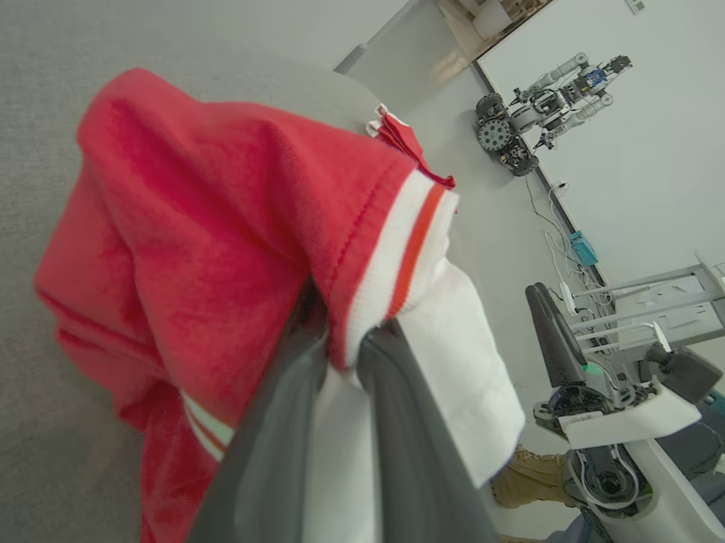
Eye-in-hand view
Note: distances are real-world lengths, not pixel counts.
The spot at pixel (228, 44) and the spot at pixel (537, 42) are 350 cm apart.
The spot at pixel (254, 228) and the spot at pixel (236, 69) are 33 cm apart.
The spot at pixel (112, 29) and the spot at pixel (648, 145) are 353 cm apart.
